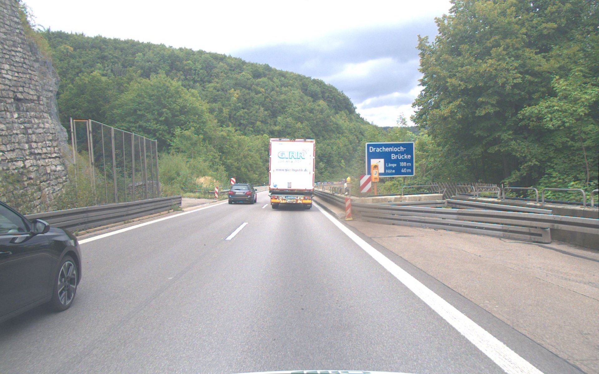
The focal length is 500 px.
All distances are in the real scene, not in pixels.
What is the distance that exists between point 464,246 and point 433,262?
2.48 m

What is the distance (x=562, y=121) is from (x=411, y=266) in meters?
11.9

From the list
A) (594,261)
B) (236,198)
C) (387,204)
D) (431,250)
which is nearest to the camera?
(594,261)

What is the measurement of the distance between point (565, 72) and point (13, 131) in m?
20.1

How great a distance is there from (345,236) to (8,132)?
9977 millimetres

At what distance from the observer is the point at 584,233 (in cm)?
1154

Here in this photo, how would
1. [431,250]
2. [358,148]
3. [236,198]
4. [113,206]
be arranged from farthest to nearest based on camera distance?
[358,148] > [236,198] > [113,206] > [431,250]

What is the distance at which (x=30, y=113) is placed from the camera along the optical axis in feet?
52.2

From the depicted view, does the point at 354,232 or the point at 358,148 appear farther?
the point at 358,148

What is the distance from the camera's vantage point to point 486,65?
20.0m

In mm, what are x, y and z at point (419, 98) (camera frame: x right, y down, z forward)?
(5591, -3961, 24572)

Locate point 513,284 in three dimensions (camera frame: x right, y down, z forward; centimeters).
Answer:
(318, 146, 766)

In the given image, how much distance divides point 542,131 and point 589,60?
3.26 m

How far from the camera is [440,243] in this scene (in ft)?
42.3

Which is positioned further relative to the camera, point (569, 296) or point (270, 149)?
point (270, 149)

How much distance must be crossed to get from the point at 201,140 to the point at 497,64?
60769mm

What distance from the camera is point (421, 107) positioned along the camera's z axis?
80.5 feet

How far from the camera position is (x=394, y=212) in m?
19.1

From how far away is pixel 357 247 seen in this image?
12350 mm

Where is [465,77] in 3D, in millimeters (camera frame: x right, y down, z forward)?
(6746, -4240, 21077)

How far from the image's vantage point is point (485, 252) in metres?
10.9

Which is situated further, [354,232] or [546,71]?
[546,71]

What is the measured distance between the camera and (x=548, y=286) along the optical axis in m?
7.47
